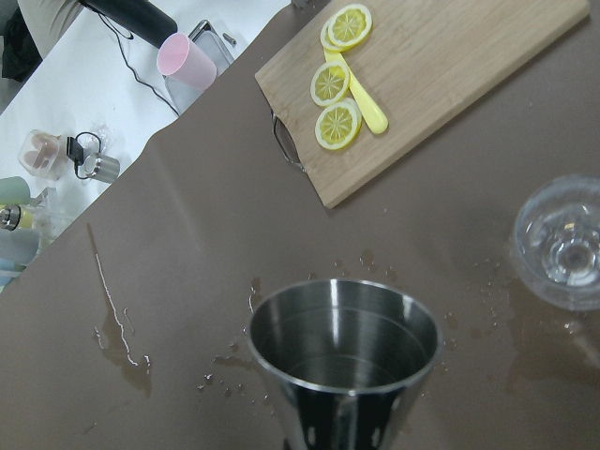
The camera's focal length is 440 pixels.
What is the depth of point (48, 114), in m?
1.18
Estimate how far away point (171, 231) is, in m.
0.68
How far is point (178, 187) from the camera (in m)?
0.69
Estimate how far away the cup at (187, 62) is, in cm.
74.0
